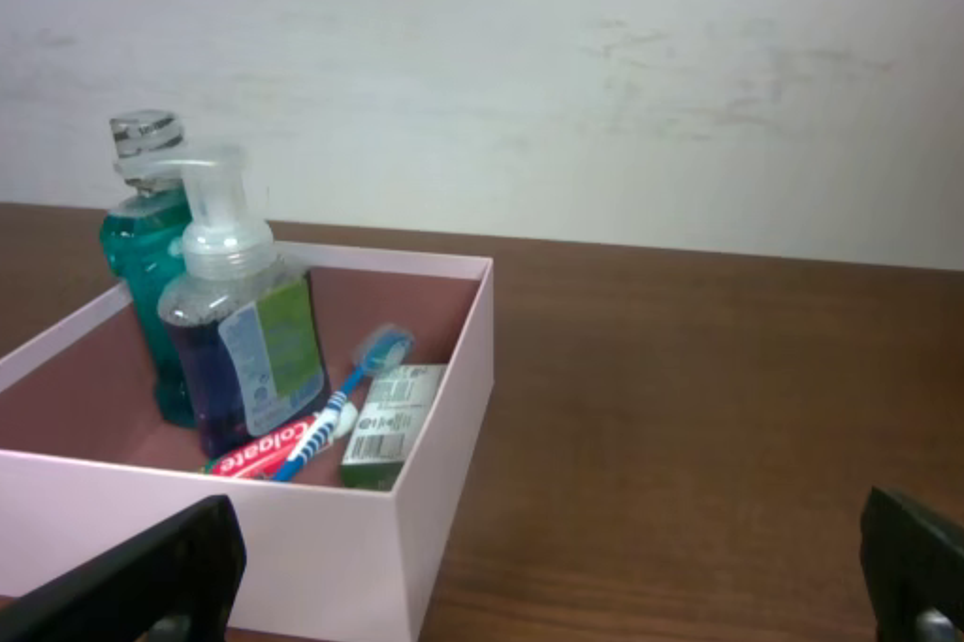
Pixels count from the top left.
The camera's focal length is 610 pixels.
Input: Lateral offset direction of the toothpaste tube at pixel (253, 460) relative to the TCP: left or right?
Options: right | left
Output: left
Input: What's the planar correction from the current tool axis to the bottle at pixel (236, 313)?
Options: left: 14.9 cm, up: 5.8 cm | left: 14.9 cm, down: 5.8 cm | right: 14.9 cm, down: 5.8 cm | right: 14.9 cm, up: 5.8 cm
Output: left: 14.9 cm, down: 5.8 cm
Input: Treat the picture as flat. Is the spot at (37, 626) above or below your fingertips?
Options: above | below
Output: below
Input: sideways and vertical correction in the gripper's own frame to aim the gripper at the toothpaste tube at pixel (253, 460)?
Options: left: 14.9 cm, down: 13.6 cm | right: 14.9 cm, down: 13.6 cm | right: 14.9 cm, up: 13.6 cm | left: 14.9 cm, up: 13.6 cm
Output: left: 14.9 cm, down: 13.6 cm
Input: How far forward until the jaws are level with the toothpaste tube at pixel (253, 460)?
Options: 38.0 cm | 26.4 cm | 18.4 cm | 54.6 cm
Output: 18.4 cm
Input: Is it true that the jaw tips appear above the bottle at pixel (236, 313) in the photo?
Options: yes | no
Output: no
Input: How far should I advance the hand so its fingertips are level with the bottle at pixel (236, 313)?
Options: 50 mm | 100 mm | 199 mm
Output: 199 mm
